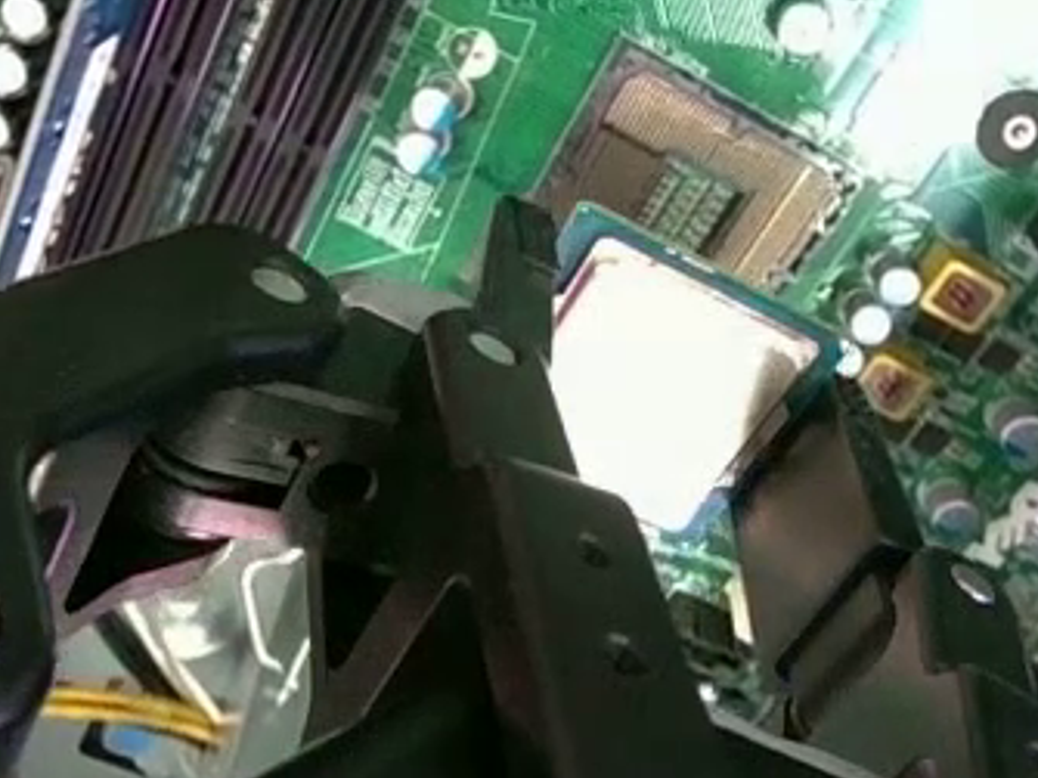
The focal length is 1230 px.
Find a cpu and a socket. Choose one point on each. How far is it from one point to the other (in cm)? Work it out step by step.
Cpu: pixel (673, 364), depth ≈ 14.5 cm
Socket: pixel (698, 156), depth ≈ 18.3 cm
Offset across the image ≈ 3.4 cm
Depth offset = 18.3 - 14.5 = 3.8 cm
Distance = √(offset across the image² + depth offset²) = √(3.4² + 3.8²) = 5.1 cm
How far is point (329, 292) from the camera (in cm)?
11.0
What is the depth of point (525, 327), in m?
0.121
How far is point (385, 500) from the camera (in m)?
0.110
